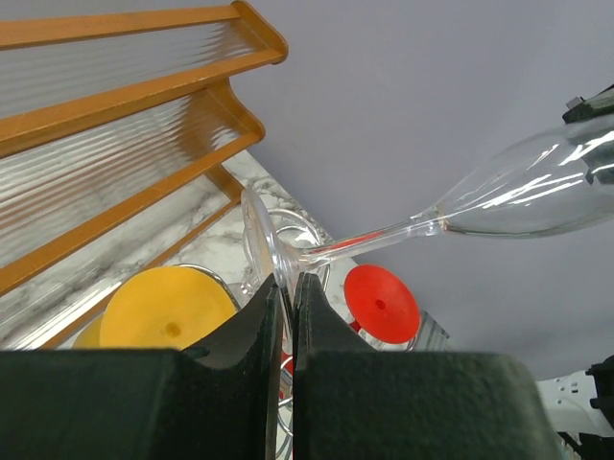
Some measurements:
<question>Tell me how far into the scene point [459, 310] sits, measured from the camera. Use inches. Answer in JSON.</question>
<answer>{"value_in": 33.8}</answer>
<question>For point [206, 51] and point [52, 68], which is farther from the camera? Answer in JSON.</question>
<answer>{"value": "point [206, 51]"}</answer>
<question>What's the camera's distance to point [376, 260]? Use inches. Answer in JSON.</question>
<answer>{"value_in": 35.2}</answer>
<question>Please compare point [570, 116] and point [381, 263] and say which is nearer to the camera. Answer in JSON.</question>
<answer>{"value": "point [570, 116]"}</answer>
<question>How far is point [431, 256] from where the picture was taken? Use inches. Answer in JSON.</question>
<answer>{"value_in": 32.4}</answer>
